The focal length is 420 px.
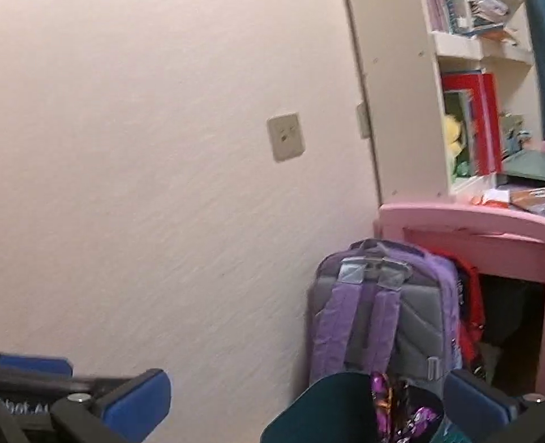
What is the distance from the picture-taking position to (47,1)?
0.510m

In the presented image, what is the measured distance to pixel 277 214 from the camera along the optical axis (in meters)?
0.837

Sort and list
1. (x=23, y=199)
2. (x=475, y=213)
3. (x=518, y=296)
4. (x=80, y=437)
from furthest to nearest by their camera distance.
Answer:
(x=518, y=296) → (x=475, y=213) → (x=23, y=199) → (x=80, y=437)

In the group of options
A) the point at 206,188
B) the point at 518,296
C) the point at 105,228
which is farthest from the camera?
the point at 518,296

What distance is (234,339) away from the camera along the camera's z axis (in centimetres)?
77.8

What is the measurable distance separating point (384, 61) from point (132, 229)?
67.4 centimetres

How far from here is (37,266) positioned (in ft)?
1.750

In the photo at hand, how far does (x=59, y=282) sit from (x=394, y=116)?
78.6cm

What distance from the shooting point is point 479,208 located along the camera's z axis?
83.7cm

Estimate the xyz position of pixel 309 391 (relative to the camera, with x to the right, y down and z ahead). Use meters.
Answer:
(0.053, 0.256, 0.601)

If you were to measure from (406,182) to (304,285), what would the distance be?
35.7 centimetres

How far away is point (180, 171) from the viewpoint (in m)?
0.689

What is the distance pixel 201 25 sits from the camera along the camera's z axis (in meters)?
0.695

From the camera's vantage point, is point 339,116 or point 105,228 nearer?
point 105,228

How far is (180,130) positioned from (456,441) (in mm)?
777

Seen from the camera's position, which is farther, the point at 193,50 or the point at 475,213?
the point at 475,213

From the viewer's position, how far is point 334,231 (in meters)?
0.954

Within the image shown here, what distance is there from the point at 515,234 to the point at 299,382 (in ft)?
1.887

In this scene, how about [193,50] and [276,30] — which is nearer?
[193,50]

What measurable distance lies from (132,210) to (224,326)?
0.277 metres

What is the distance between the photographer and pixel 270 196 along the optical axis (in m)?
0.823

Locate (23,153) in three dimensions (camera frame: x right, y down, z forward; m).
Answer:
(-0.349, -0.105, 0.515)

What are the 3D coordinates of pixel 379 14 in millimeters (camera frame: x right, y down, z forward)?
(236, -491, 885)
